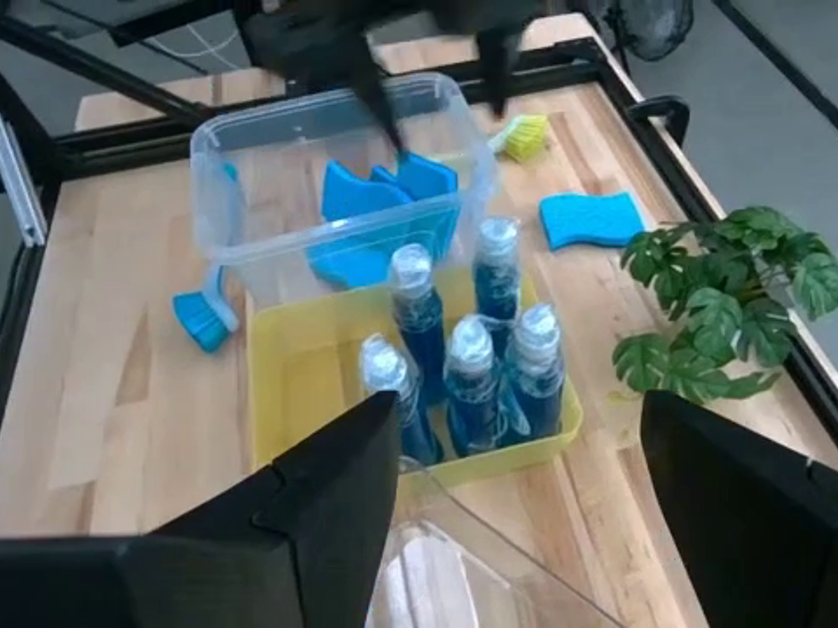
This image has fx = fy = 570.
Along the gripper's pointing direction, the plant at 763,255 lies ahead of the fingertips by 35.6 cm.
The lateral move that lines the hand up with the plant at 763,255 is 22.4 cm to the right.
Along where the gripper points, the separation between its tips and the bottle at 390,374 is 22.4 cm.
